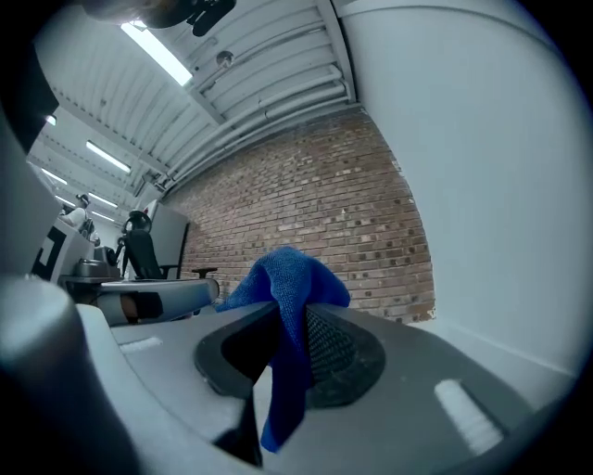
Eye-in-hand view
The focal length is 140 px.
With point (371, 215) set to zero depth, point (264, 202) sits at 40 cm.
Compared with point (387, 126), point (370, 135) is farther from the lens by 20 cm.
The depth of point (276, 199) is 123 cm.
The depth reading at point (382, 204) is 87 cm.
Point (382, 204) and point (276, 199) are 86 cm apart.
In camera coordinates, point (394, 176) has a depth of 88 cm.
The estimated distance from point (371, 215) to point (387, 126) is 79 cm.
